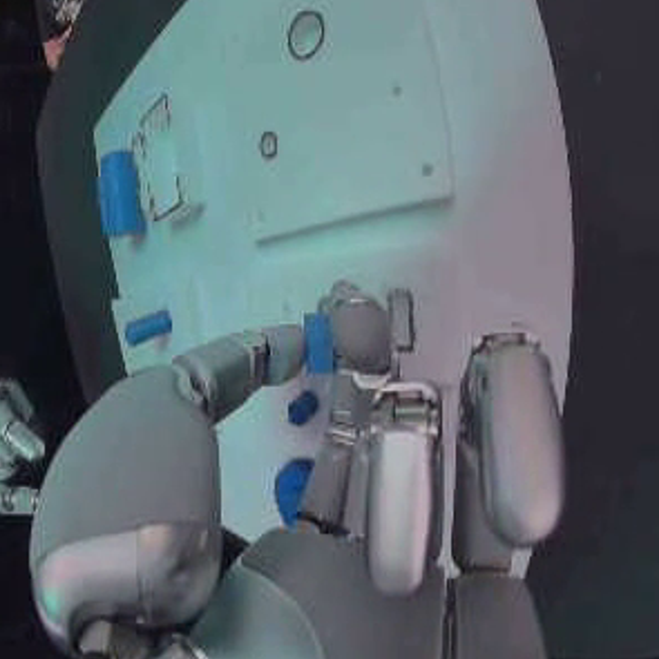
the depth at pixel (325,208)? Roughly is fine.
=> 0.15m
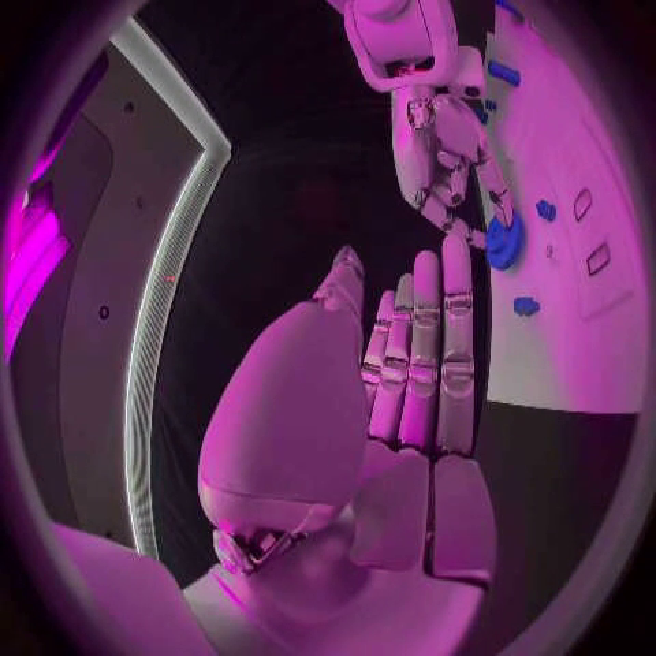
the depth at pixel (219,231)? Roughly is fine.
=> 0.99m
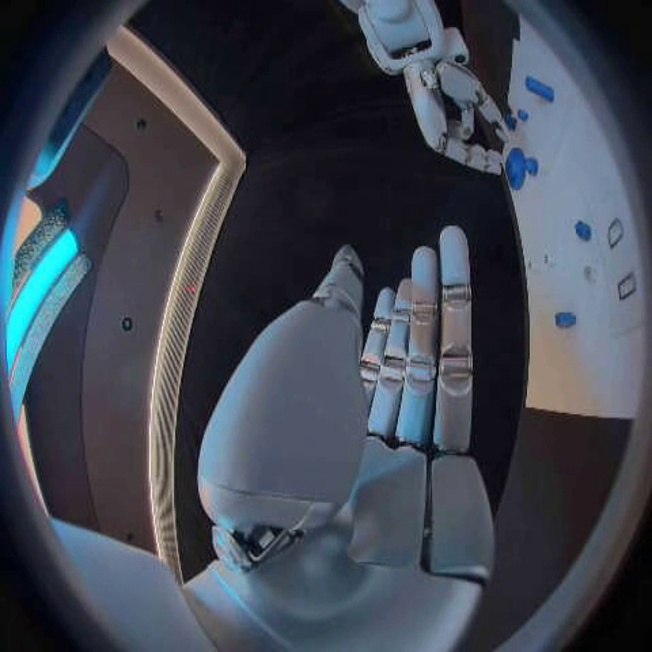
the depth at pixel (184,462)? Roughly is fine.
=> 0.82m
